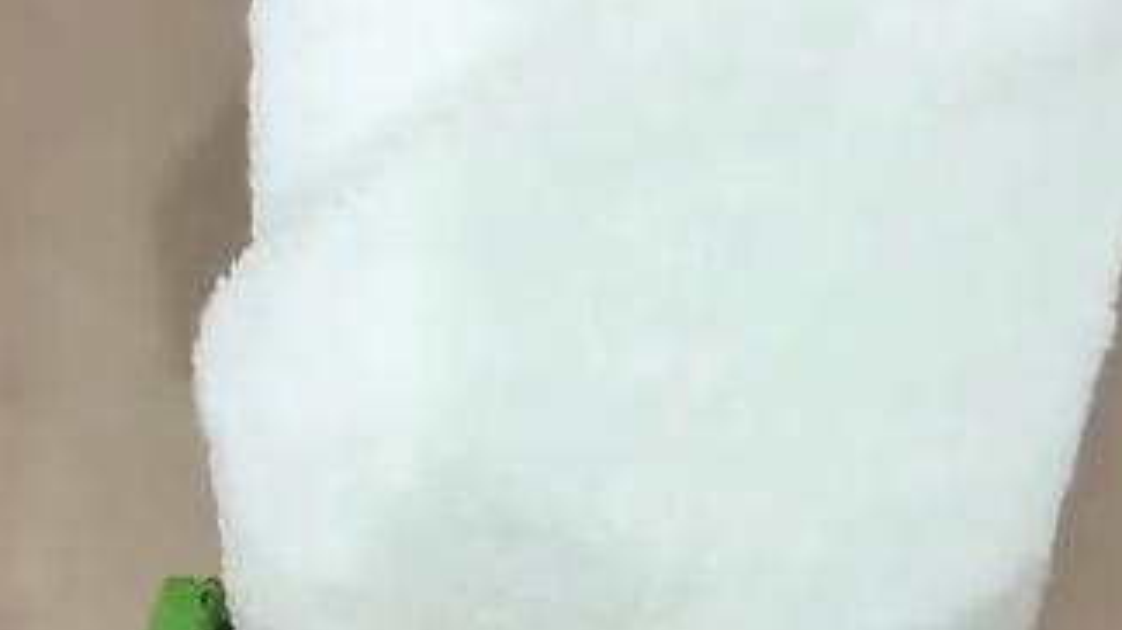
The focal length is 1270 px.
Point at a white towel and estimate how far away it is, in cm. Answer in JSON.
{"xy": [670, 285], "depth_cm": 7.8}
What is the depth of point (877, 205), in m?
0.077
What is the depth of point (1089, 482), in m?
0.177
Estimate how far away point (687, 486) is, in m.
0.083
